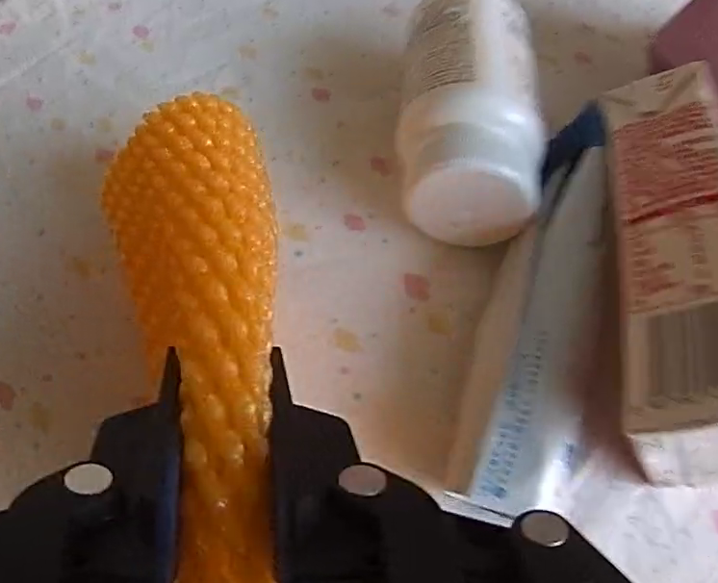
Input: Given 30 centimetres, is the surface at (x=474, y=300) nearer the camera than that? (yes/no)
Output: Yes.
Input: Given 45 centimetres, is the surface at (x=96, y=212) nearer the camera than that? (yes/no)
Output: Yes.
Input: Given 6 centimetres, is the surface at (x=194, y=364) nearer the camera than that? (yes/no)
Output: No.
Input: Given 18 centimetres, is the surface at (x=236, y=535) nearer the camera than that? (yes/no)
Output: Yes.
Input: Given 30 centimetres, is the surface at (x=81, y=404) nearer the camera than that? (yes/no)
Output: Yes.
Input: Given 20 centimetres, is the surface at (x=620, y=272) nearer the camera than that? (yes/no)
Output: Yes.
